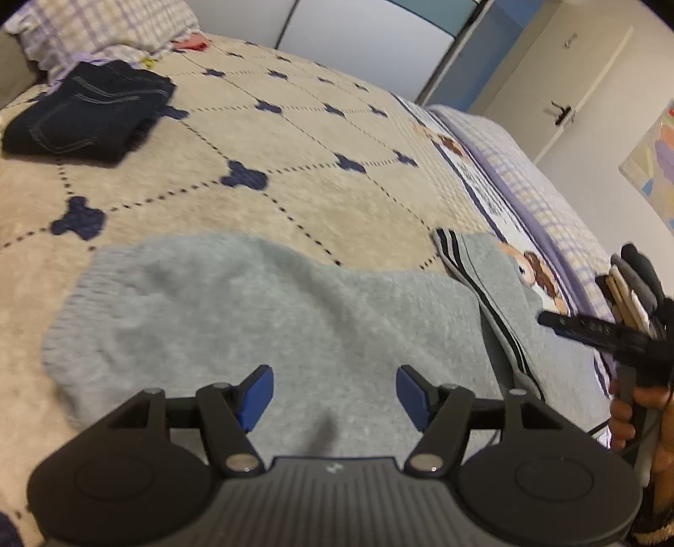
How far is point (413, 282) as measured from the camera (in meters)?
0.29

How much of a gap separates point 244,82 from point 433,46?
1.39m

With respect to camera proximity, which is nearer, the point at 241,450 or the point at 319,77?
the point at 241,450

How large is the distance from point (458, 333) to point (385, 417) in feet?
0.40

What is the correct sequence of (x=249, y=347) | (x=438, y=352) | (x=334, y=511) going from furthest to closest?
(x=438, y=352), (x=249, y=347), (x=334, y=511)

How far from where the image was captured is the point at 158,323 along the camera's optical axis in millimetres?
165

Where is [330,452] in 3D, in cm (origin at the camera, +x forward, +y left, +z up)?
(18.8, 0.3, -10.2)

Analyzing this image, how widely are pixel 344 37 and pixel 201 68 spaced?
1.11 metres

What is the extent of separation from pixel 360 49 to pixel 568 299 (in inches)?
61.47

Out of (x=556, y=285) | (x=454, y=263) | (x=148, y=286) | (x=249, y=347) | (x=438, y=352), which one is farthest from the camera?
(x=556, y=285)

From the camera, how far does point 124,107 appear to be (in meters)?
0.27

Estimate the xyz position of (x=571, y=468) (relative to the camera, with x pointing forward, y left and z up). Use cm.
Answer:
(4.7, -5.2, -3.8)

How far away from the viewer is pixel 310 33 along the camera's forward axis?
1205mm

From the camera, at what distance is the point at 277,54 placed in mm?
896

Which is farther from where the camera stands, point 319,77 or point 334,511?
point 319,77

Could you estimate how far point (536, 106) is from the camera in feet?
5.27

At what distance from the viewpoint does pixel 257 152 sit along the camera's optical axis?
398mm

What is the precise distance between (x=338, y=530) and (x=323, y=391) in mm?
170

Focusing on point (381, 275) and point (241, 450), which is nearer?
point (241, 450)

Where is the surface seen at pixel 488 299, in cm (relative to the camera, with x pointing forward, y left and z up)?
(37.2, -19.9, -0.4)

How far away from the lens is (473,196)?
26.65 inches

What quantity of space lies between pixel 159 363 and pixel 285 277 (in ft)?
0.36

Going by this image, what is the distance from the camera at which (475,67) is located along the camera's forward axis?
233.8 centimetres
